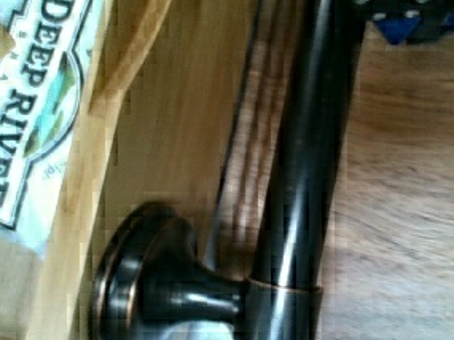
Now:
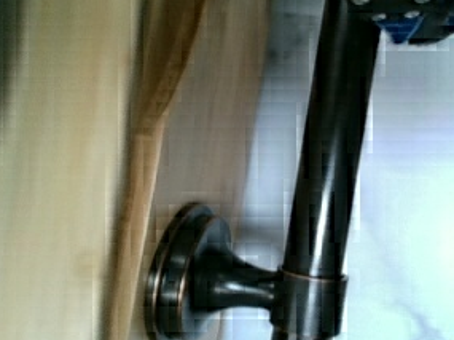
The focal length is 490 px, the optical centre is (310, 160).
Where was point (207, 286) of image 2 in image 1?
moved
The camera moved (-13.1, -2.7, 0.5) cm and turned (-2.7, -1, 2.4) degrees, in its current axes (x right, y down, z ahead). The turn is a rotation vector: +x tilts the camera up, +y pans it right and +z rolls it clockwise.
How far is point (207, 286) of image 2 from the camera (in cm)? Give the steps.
Match in image 1: it moved, so can't triangulate
Estimated depth ≈ 15.1 cm
